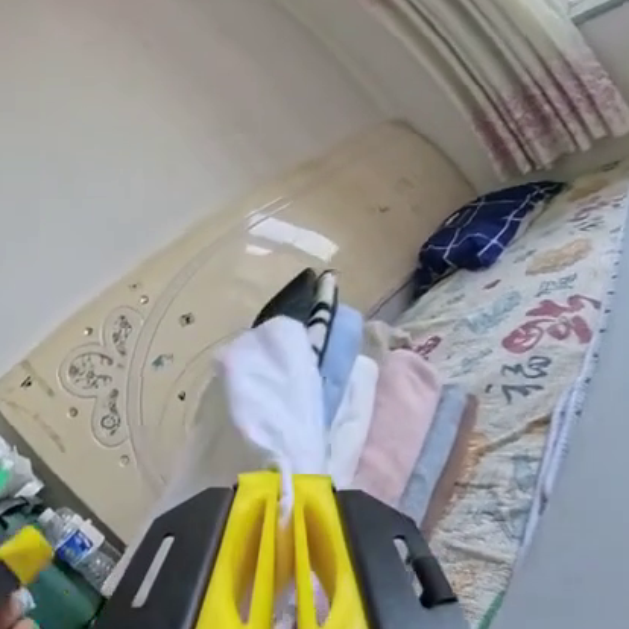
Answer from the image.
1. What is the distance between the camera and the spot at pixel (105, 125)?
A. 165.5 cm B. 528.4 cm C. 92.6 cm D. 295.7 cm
A
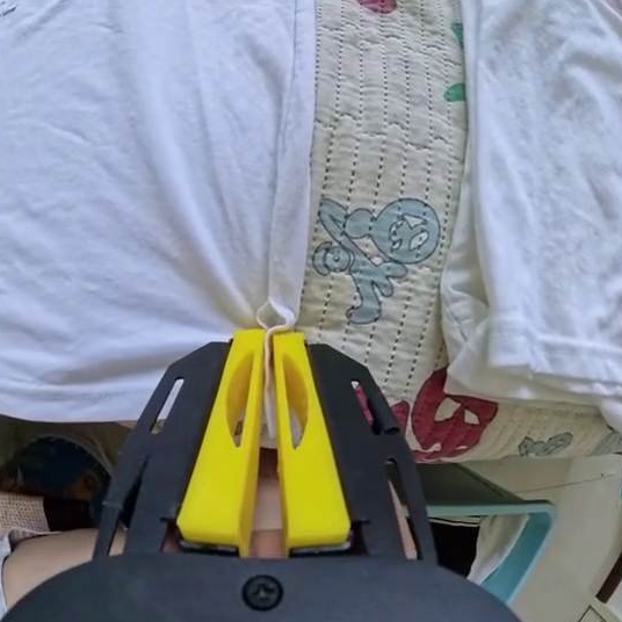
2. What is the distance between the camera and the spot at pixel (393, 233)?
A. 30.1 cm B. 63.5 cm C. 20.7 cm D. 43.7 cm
C
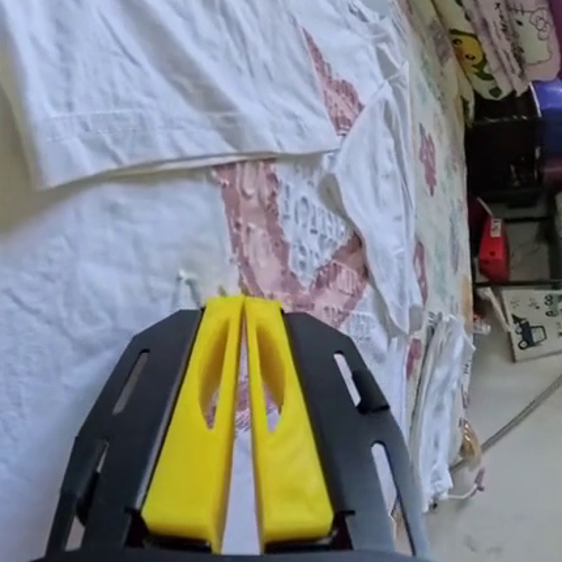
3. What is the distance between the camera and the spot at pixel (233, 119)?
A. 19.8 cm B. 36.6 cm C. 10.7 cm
A
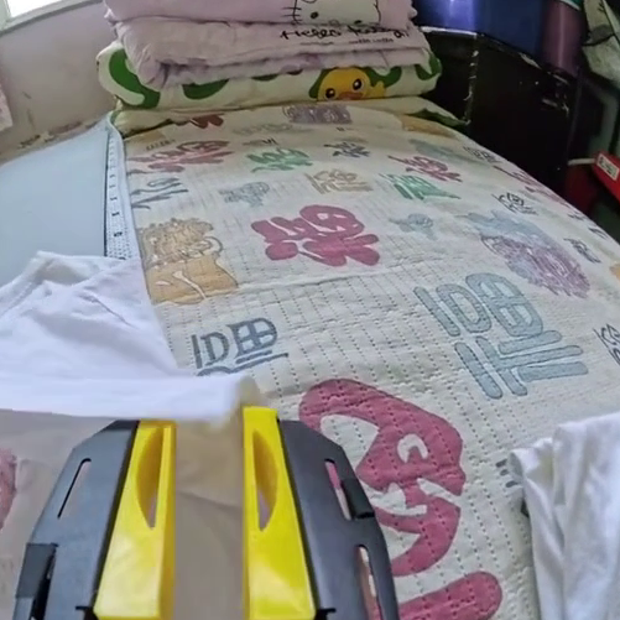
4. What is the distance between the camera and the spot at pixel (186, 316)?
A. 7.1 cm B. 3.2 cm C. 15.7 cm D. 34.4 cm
D
